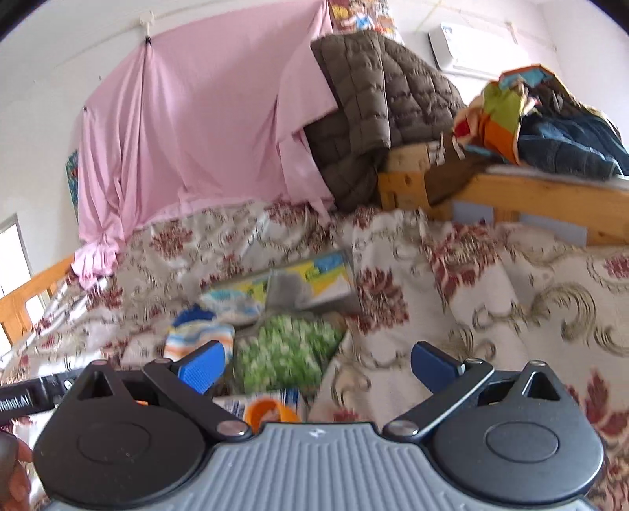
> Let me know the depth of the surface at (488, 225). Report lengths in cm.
45.2 cm.
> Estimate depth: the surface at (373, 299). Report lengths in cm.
49.4 cm.
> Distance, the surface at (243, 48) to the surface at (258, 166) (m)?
0.611 m.
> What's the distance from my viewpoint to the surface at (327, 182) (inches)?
35.7 in.
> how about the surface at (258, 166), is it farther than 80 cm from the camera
Yes.
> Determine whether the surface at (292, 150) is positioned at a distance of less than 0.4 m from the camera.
No.
